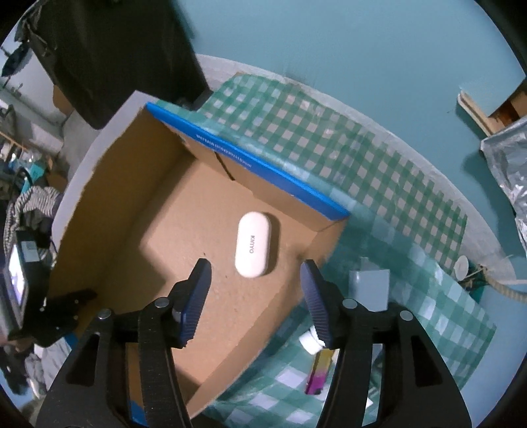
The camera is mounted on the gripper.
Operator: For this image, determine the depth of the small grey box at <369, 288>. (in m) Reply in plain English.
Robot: From the viewpoint of this photo, the small grey box at <369, 288> is 0.188 m away.
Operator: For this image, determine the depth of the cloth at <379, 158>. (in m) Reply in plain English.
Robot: From the viewpoint of this photo, the cloth at <379, 158> is 0.562 m away.
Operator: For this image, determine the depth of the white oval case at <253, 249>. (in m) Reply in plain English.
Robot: From the viewpoint of this photo, the white oval case at <253, 249> is 0.209 m away.
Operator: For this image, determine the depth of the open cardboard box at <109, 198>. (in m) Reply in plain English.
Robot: From the viewpoint of this photo, the open cardboard box at <109, 198> is 0.195 m away.
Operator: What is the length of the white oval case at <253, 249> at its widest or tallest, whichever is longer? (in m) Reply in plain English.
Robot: The physical length of the white oval case at <253, 249> comes to roughly 0.071 m.
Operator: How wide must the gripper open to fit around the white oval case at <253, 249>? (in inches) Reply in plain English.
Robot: Measured across, the white oval case at <253, 249> comes to 1.4 in.
